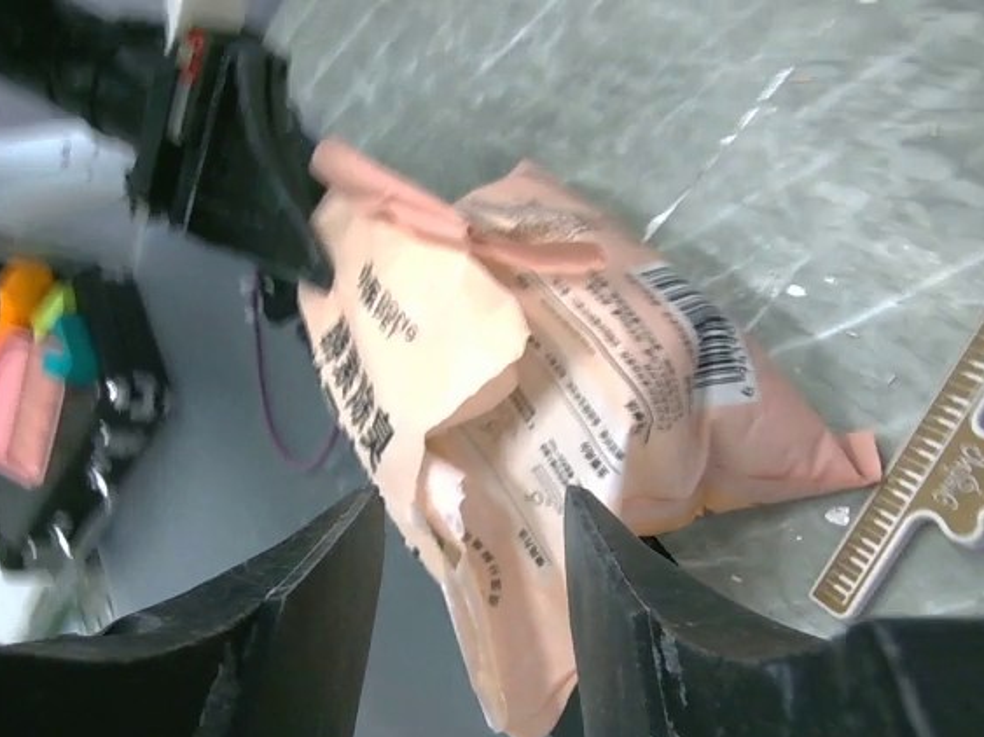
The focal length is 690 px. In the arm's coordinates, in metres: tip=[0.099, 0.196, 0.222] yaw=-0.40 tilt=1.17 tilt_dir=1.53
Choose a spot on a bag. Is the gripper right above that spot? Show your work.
Bag: pixel (530, 353)
Spot straight below the gripper: (794, 516)
Gap right in the picture ≈ -0.064 m
Gap up in the picture ≈ 0.065 m
Picture right, in the arm's axes = (cos(yaw), sin(yaw)) = (cos(-0.40), sin(-0.40)) = (0.921, -0.389)
Picture up, in the arm's axes = (-sin(yaw), cos(yaw)) = (0.389, 0.921)
Move = gap right × picture right + gap up × picture up = -0.064 × (0.921, -0.389) + 0.065 × (0.389, 0.921) = (-0.034, 0.085) m
Target = tip + move = (0.099, 0.196) + (-0.034, 0.085) = (0.065, 0.281) m
Distance to move = √((-0.034)² + 0.085²) = 0.092 m
Lined up (within 0.02 m)? 0.092 ≥ 0.02, so no
